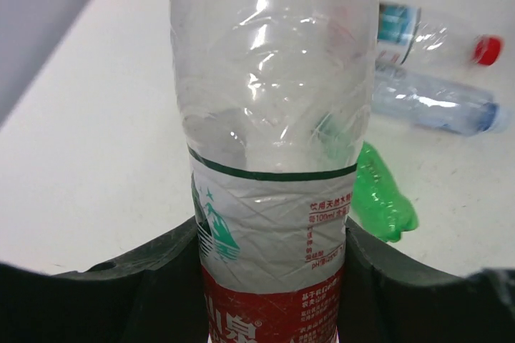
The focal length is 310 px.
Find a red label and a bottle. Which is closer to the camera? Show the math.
Red label: at (280, 317), depth ≈ 9.3 cm
Bottle: at (440, 103), depth ≈ 35.4 cm
Depths: 9.3 < 35.4
Closer to the camera: red label
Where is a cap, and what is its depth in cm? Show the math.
Location: (489, 46)
Opposite edges: (483, 64), (492, 36)
Size in pixels = √((492 − 483)² + (64 − 36)²) = 29 px
Real size ≈ 3.1 cm
Depth = focal length × real size ÷ size in pixels = 310 × 3.1 ÷ 29 = 33.1 cm
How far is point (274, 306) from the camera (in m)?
0.091
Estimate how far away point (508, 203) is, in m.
0.379
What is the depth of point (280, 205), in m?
0.076
